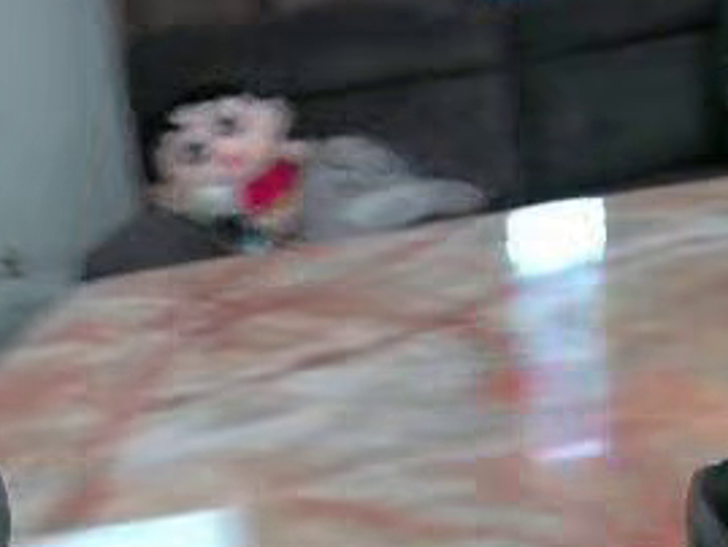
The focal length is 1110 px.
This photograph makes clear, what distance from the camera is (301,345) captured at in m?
0.718

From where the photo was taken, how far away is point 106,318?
87.6cm

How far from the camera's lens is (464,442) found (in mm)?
522

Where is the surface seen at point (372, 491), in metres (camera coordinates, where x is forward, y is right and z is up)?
(0.487, 0.003, -0.097)

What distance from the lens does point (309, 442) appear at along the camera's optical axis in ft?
1.808

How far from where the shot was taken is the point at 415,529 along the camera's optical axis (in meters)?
0.447

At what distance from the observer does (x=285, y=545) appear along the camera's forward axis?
44.6 centimetres

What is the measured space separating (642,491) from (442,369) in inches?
7.62

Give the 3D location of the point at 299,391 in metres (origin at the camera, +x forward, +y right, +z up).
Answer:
(0.632, -0.039, -0.067)

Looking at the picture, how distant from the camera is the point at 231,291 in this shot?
898mm

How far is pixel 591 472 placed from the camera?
0.473 metres

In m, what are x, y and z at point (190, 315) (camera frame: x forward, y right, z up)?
(0.847, -0.136, -0.032)

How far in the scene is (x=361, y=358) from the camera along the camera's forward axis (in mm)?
670
